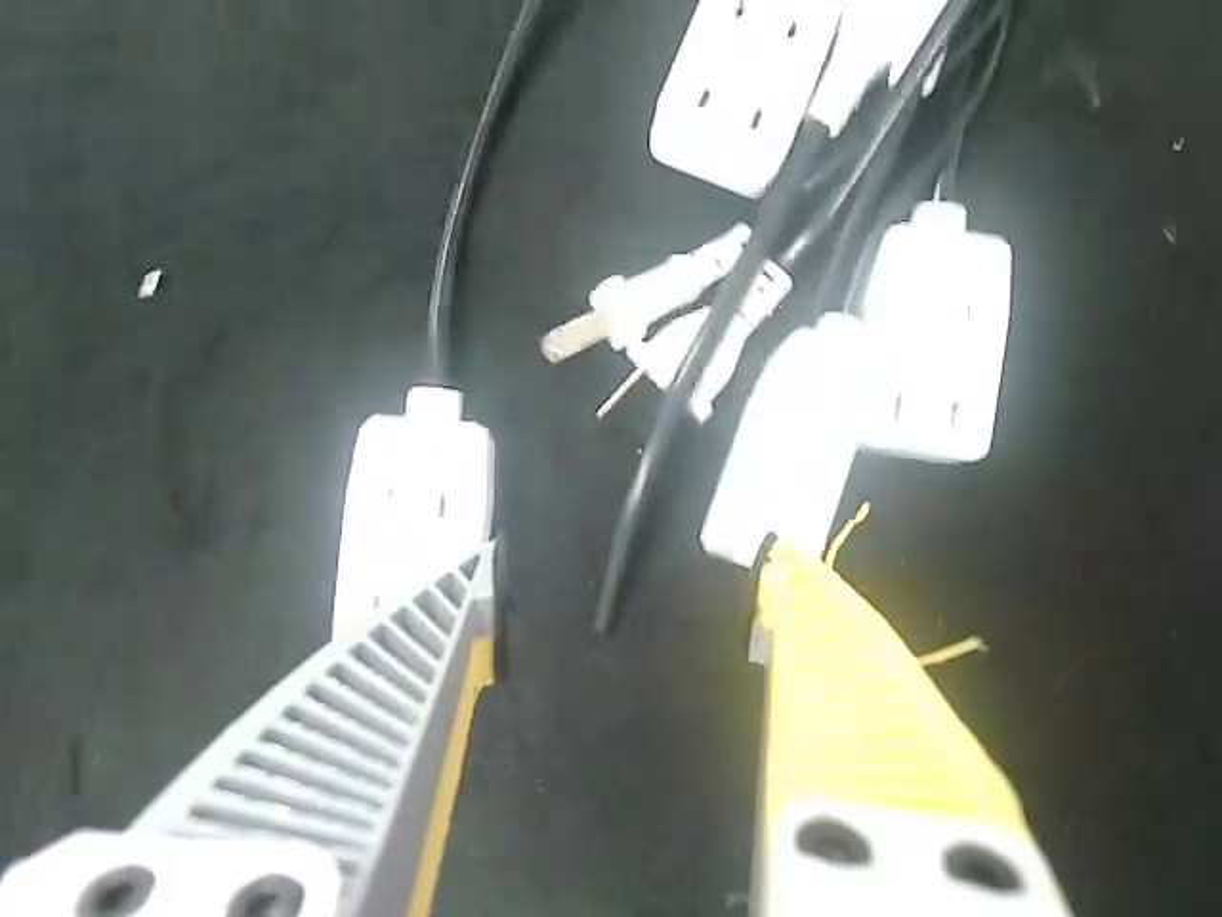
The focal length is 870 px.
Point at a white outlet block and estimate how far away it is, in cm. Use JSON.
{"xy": [413, 497], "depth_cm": 19.2}
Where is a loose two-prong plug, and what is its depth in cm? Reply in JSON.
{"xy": [659, 308], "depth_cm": 20.0}
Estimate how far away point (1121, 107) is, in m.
0.205
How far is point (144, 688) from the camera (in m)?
0.205
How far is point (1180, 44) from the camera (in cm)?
20.5
